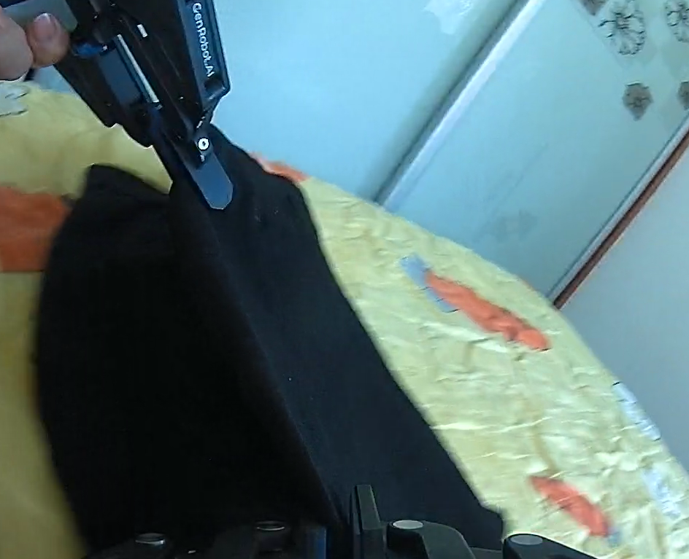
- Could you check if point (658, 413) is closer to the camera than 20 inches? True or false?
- false
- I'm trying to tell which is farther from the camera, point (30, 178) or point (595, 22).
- point (595, 22)
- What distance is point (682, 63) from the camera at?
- 46.2 inches
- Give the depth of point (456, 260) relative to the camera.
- 26.8 inches
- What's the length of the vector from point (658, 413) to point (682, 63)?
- 37.4 inches
